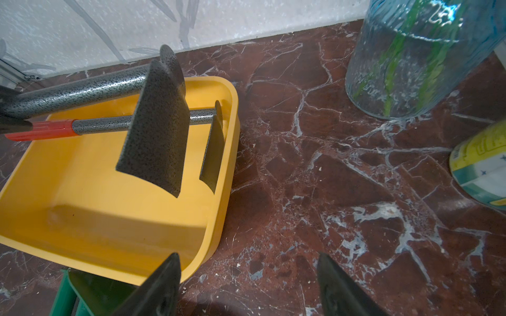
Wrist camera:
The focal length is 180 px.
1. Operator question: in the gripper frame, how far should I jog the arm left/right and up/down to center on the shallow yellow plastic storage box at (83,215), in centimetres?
The gripper should go 28.2 cm left and 12.8 cm down.
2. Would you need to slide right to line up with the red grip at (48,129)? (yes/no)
No.
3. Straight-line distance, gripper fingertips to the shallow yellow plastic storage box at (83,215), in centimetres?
Roughly 35.2 cm.
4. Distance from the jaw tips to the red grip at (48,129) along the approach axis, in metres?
Around 0.199 m to go.
